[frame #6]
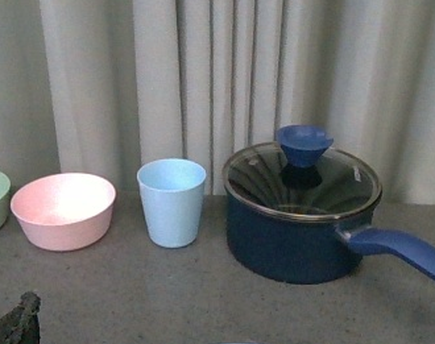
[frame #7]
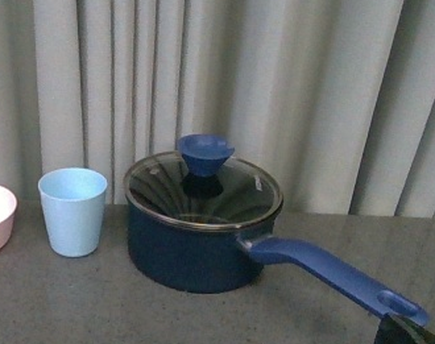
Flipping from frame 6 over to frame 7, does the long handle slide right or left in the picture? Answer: left
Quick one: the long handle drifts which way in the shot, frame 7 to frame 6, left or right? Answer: right
